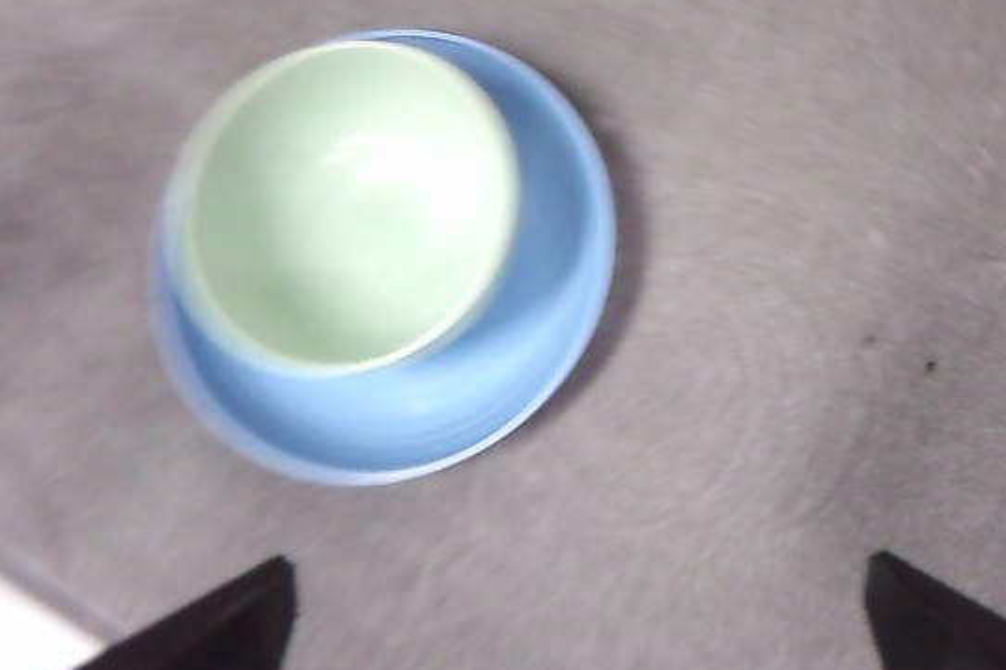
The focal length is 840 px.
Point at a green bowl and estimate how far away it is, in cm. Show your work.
Pixel: (344, 191)
Edges: (177, 220), (516, 193)
Size in pixels = √((516 − 177)² + (220 − 193)²) = 340 px
Physical size ≈ 13.7 cm
Distance = focal length × physical size ÷ size in pixels = 840 × 13.7 ÷ 340 = 33.8 cm
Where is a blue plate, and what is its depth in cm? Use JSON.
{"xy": [372, 428], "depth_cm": 35.0}
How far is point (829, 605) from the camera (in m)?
0.315
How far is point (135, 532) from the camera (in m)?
0.371
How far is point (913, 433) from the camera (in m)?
0.323
